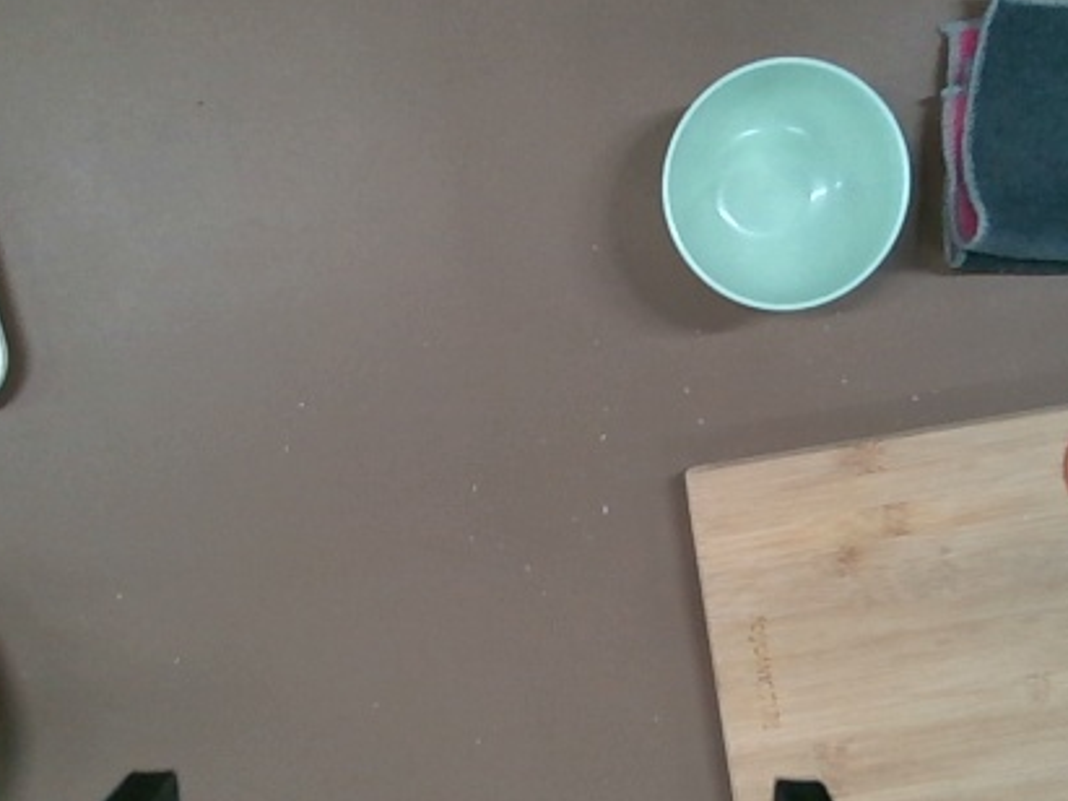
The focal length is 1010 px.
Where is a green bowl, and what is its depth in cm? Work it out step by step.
Location: (786, 172)
Edges: (786, 58), (786, 310)
Span in pixels = 310 - 58 = 252 px
Actual span ≈ 12.1 cm
Distance from the camera = focal length * actual span / span in pixels = 1010 * 12.1 / 252 = 48.5 cm
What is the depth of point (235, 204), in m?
0.544
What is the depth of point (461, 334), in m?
0.553
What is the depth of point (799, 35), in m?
0.525
